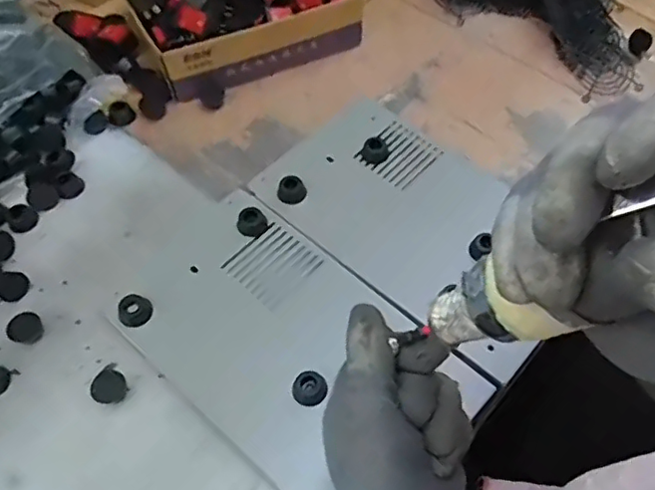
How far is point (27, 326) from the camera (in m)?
0.459
